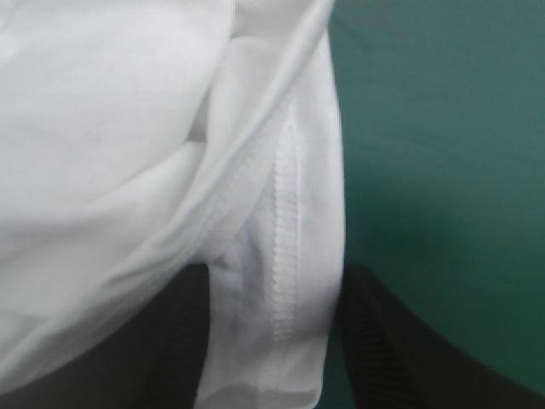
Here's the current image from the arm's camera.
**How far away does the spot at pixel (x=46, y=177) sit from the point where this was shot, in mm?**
102 millimetres

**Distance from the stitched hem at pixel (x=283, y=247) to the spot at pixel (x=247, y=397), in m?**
0.049 metres

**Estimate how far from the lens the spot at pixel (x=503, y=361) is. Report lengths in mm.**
124 millimetres

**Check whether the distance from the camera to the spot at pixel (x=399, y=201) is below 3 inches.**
no

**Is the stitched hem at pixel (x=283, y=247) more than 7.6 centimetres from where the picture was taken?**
yes

